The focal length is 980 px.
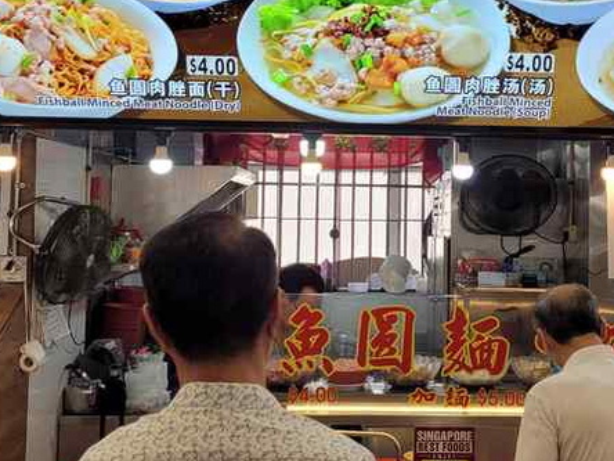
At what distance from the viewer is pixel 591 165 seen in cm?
653

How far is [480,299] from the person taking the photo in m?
4.80

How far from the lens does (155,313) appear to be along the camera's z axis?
165cm

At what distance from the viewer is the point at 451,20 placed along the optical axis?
12.0 feet

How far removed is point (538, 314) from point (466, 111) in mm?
843

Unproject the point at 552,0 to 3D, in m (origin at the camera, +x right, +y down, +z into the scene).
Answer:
(0.93, -0.87, 3.63)

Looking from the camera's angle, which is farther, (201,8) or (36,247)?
(36,247)

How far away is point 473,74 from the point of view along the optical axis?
3671 millimetres

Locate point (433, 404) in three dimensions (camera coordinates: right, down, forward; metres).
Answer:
(0.61, 0.83, 4.68)

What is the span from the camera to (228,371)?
63.7 inches

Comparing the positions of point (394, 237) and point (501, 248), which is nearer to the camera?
point (501, 248)

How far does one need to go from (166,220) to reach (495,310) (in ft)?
10.6

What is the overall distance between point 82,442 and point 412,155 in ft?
18.7

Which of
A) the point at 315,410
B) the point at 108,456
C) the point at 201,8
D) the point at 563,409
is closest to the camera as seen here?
the point at 108,456

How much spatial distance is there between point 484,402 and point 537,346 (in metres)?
0.37

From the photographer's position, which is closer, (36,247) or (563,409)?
(563,409)

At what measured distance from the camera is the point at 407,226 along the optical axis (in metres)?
11.0

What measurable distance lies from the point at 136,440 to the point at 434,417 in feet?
10.4

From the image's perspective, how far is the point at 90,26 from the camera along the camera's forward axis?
370 cm

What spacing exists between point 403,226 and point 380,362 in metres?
6.40

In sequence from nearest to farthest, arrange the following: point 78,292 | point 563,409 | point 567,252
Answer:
point 563,409 < point 78,292 < point 567,252

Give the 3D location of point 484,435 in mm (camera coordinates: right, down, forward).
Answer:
(836, 958, 4583)

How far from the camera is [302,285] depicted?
6.89 m
